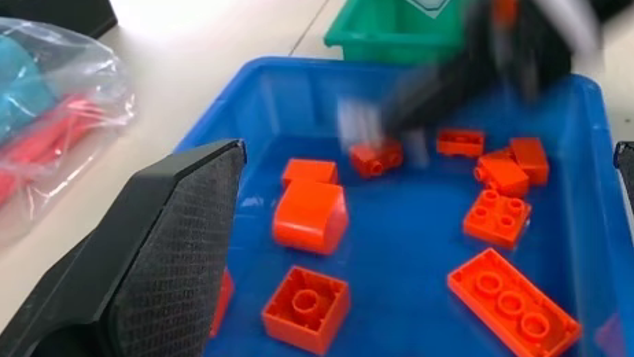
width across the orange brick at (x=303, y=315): 1.3 inches
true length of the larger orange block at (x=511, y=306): 2.4 inches
